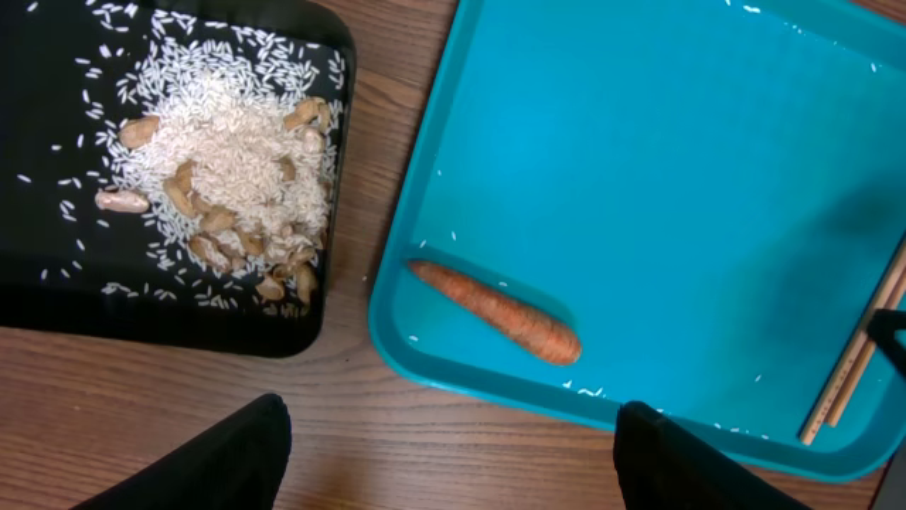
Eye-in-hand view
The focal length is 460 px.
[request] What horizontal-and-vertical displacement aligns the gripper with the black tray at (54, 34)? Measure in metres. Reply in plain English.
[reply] 0.215 m to the left and 0.072 m up in the tool frame.
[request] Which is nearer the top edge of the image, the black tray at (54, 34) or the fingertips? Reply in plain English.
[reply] The black tray at (54, 34) is nearer the top of the image than the fingertips.
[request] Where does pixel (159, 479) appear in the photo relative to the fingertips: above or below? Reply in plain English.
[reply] In the photo, pixel (159, 479) is below the fingertips.
